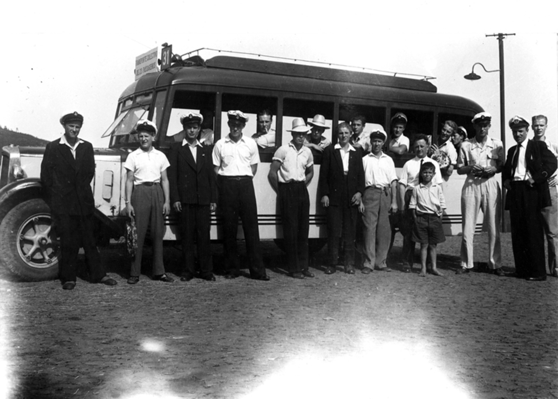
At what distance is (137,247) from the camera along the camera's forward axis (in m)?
6.73

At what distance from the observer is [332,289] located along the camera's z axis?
663 cm

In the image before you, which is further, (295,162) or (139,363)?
(295,162)

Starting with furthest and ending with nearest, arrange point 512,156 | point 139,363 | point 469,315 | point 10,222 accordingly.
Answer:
point 512,156, point 10,222, point 469,315, point 139,363

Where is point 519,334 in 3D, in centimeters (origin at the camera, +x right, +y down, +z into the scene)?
(195, 109, 478)

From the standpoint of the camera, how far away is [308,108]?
8.33 meters

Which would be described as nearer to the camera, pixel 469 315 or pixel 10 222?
pixel 469 315

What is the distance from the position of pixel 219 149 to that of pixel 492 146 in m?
3.85

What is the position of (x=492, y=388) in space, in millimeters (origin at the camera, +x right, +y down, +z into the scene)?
(1251, 1109, 3461)

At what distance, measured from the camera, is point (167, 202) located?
22.6 feet

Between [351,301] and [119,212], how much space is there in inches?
125

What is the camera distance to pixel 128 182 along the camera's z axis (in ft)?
22.0

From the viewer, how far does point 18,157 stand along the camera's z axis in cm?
709

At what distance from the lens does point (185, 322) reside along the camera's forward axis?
494 centimetres

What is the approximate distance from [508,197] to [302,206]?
9.32 ft

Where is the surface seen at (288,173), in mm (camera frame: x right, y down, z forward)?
(114, -332, 7445)

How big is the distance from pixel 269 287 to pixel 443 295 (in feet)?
6.33

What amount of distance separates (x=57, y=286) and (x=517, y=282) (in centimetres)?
553

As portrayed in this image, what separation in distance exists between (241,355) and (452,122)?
6.04 metres

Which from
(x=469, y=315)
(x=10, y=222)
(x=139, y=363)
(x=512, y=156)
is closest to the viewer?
(x=139, y=363)

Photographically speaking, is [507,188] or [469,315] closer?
[469,315]

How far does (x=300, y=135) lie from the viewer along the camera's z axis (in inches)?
294

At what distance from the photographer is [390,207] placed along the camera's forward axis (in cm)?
810
